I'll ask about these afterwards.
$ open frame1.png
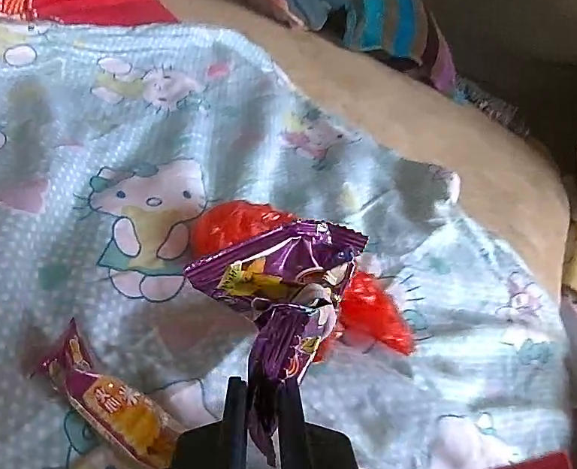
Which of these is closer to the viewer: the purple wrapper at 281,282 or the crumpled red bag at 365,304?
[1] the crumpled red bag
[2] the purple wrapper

2

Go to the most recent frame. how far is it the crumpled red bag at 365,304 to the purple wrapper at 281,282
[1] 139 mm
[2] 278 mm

1

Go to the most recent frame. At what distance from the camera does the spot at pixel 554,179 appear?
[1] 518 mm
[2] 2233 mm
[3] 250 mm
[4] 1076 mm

4

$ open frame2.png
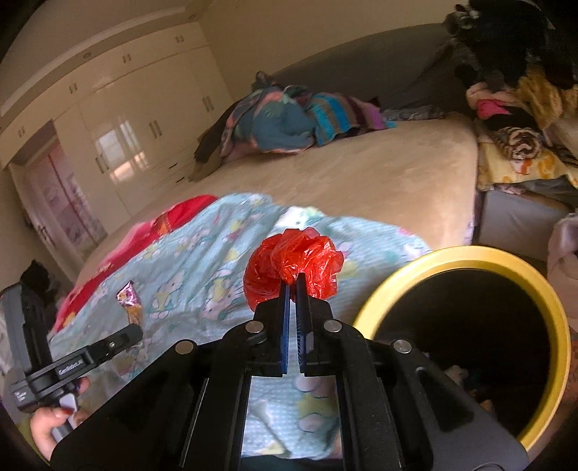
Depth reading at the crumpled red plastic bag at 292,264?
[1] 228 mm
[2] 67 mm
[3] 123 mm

3

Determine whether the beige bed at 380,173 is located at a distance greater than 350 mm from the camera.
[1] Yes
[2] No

1

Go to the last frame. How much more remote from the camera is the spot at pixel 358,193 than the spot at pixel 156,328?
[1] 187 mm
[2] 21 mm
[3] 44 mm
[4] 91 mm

1

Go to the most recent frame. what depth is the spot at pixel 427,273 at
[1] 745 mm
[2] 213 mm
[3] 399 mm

2

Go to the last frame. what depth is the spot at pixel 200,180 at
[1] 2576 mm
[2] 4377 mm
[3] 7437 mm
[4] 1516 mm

4

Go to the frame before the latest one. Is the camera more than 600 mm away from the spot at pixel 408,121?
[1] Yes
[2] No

1

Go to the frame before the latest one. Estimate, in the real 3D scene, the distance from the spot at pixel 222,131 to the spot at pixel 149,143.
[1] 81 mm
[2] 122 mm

1

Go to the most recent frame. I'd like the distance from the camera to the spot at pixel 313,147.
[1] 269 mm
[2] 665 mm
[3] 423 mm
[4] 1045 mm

4

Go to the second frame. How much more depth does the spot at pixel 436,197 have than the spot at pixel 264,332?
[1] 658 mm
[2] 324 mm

2

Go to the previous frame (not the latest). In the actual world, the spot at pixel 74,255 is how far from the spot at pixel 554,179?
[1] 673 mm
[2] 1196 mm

2

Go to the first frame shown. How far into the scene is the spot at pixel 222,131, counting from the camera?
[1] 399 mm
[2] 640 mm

1

